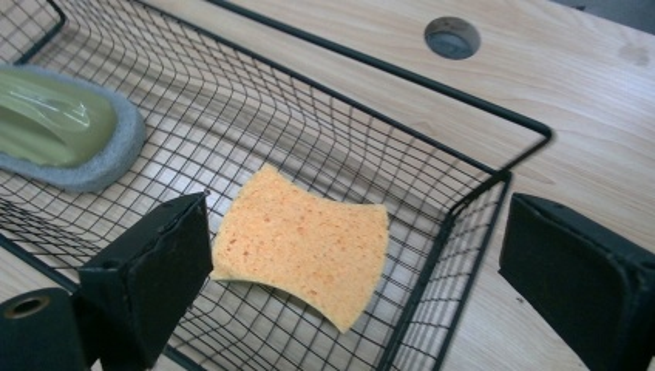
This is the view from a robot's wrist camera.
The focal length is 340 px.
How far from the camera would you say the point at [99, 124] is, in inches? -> Somewhere near 8.9 inches.
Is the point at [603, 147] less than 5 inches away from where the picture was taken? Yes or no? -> No.
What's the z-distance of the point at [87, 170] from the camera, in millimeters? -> Somewhere near 223 millimeters.
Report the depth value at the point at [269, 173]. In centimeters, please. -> Around 21.5 centimeters.
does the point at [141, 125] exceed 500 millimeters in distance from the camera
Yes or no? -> No.
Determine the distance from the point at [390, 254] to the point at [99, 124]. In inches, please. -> They're about 8.4 inches apart.
